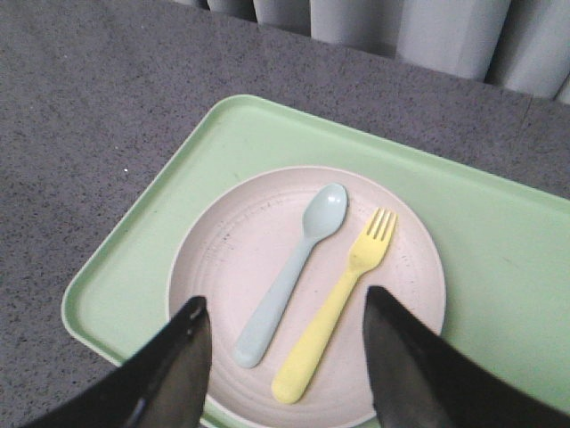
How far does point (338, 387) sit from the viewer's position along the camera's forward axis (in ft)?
0.995

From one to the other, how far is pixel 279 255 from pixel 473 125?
0.217m

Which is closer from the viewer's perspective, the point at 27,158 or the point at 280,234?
the point at 280,234

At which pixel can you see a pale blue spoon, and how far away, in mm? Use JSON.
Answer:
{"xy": [289, 277], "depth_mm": 342}

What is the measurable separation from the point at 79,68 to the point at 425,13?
37.8 centimetres

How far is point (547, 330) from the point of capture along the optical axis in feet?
1.007

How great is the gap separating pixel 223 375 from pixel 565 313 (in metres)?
0.246

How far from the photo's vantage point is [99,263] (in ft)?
1.202

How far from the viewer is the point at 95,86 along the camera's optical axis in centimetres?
48.9

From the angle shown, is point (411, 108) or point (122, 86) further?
point (122, 86)

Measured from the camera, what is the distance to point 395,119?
41.8 centimetres

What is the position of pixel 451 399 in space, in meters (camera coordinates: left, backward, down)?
(-0.025, -0.066, 0.029)

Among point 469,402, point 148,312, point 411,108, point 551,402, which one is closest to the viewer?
point 469,402

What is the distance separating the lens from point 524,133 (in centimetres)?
39.5

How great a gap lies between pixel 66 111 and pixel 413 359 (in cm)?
48.7

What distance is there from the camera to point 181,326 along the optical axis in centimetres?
9.4

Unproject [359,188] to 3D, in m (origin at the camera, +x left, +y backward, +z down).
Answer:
(-0.064, -0.363, -0.012)

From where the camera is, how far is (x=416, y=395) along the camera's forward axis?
0.253 ft

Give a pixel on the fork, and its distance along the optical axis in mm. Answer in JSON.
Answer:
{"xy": [334, 308], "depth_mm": 325}
